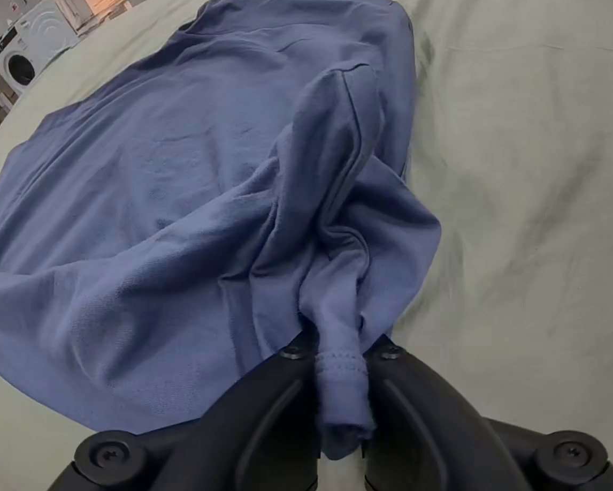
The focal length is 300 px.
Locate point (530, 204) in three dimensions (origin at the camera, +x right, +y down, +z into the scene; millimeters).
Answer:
(105, -17, 117)

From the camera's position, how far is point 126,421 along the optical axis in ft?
0.388

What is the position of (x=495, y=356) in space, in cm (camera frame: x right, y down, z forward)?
(7.1, 4.5, 9.8)

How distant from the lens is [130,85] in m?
0.270

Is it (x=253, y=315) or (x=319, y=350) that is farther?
(x=253, y=315)

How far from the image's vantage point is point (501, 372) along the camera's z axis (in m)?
0.095

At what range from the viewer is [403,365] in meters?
0.081

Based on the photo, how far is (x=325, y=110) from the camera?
0.339 ft

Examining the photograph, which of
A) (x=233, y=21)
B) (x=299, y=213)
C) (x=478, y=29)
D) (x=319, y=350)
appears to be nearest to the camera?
(x=319, y=350)

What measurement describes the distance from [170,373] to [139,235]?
3.07 inches

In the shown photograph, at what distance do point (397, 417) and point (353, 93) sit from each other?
0.106 m

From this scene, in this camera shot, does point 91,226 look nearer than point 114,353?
No

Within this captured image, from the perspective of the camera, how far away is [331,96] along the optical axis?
10.3 cm

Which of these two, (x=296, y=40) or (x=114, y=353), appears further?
(x=296, y=40)

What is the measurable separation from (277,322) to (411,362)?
0.172 ft

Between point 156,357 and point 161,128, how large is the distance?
0.169 m

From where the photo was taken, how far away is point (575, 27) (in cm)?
15.8

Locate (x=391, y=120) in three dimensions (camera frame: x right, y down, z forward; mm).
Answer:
(44, -64, 144)

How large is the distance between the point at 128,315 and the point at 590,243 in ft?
0.722

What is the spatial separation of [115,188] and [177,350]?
0.138m

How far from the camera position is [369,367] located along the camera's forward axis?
0.084m

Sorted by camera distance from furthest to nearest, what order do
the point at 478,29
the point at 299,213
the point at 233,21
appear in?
the point at 233,21, the point at 478,29, the point at 299,213

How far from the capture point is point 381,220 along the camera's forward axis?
0.117 meters
